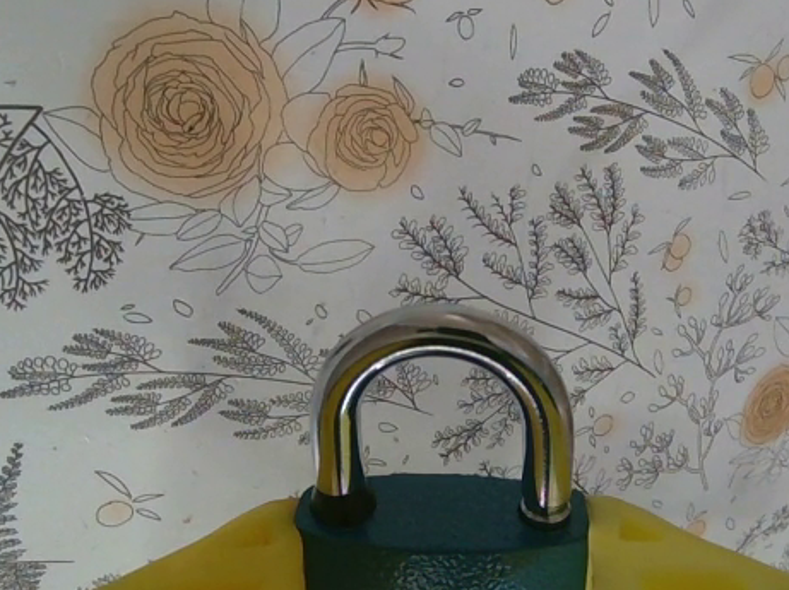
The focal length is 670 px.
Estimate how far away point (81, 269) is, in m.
0.15
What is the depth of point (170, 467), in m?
0.17
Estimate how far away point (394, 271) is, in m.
0.18
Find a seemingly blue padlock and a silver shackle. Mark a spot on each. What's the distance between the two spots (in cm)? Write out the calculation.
Seemingly blue padlock: at (445, 578), depth ≈ 7.7 cm
Silver shackle: at (450, 330), depth ≈ 7.9 cm
Gap across the image ≈ 2.9 cm
Depth gap = 7.9 - 7.7 = 0.2 cm
Total distance = √(gap across the image² + depth gap²) = √(2.9² + 0.2²) = 2.9 cm
